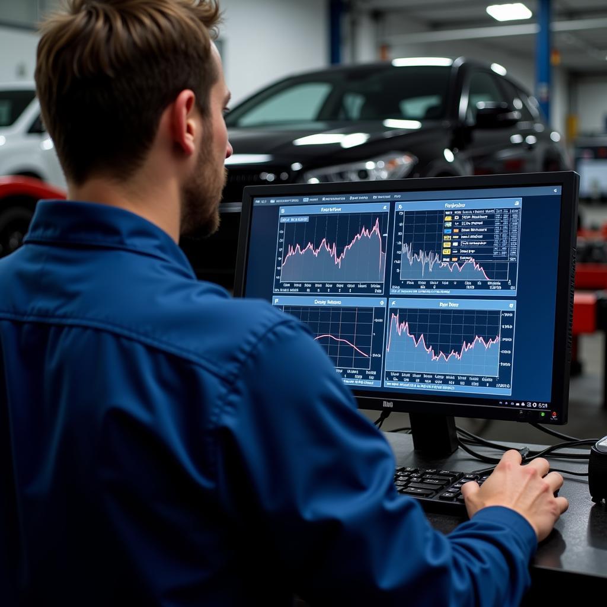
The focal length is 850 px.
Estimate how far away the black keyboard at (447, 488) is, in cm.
133.7
